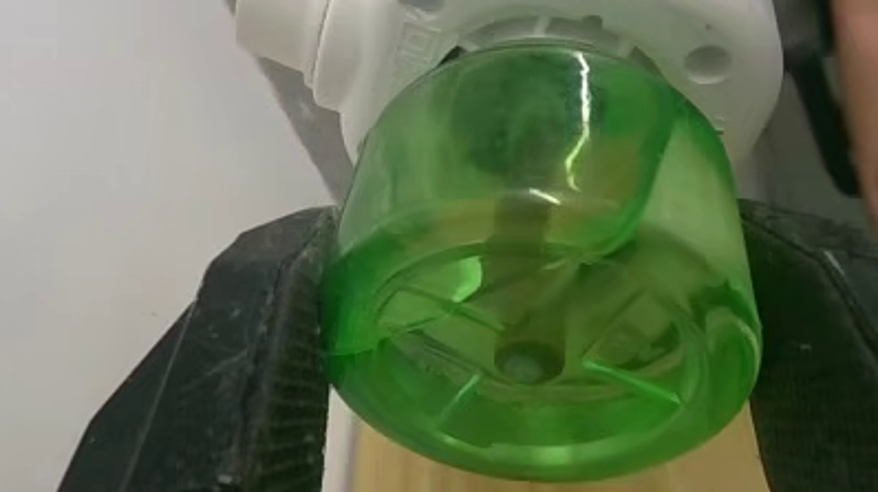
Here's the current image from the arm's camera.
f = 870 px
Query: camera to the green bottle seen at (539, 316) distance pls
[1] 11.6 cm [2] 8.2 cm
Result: [2]
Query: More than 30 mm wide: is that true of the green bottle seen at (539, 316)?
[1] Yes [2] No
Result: [1]
